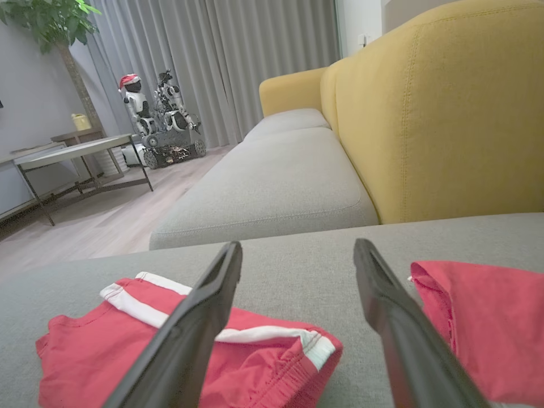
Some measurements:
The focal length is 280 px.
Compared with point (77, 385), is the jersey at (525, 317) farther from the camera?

Nope.

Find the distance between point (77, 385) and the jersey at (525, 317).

Approx. 0.351m.

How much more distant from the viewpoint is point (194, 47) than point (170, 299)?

Approx. 3.232m.

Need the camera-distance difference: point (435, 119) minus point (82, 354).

Approx. 0.211m.

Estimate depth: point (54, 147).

Approx. 2.599m.

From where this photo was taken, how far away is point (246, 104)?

Approx. 3.718m.

